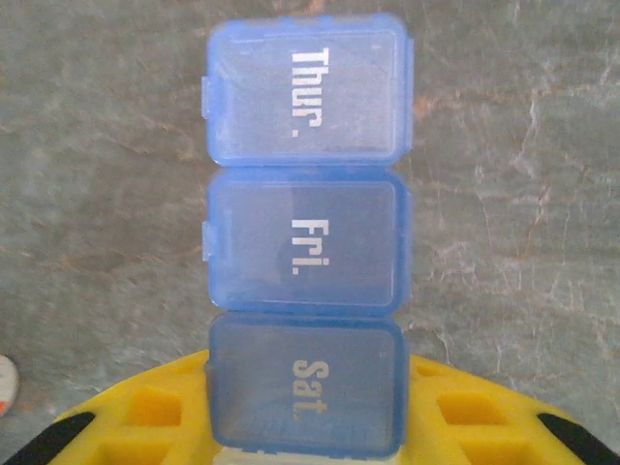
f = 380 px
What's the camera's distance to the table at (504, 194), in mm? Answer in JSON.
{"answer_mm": 199}
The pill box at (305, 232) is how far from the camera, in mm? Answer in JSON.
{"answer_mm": 73}
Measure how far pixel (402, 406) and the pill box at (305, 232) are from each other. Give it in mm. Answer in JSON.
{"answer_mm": 38}
